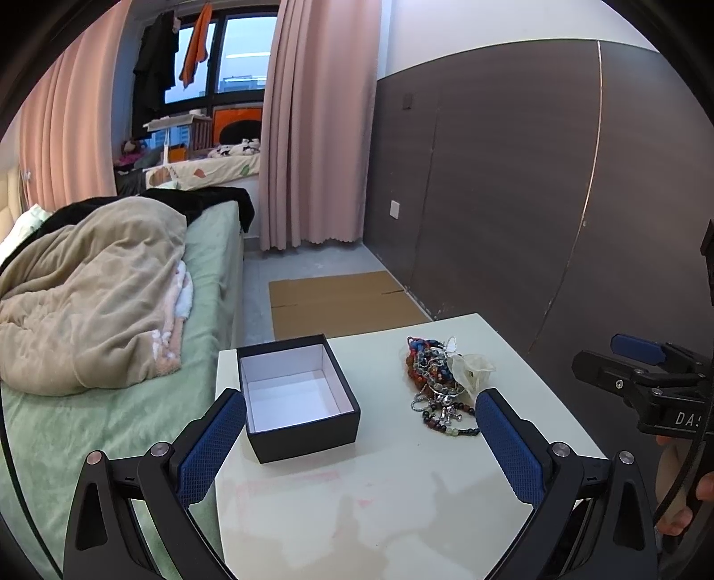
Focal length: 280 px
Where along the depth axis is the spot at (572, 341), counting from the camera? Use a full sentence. Along the camera's viewing axis, the spot at (572, 341) is 56.6cm out.
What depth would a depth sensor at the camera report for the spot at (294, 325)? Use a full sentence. The depth at the spot at (294, 325) is 112.9cm.
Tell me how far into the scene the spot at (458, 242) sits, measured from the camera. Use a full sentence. The spot at (458, 242) appears at a camera distance of 98.8cm.
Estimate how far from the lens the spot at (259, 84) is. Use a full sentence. The depth of the spot at (259, 84) is 169.8cm.
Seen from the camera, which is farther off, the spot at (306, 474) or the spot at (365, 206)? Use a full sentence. Of the spot at (306, 474) and the spot at (365, 206), the camera is farther from the spot at (365, 206).
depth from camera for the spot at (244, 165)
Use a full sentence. The depth at the spot at (244, 165) is 139.1cm.
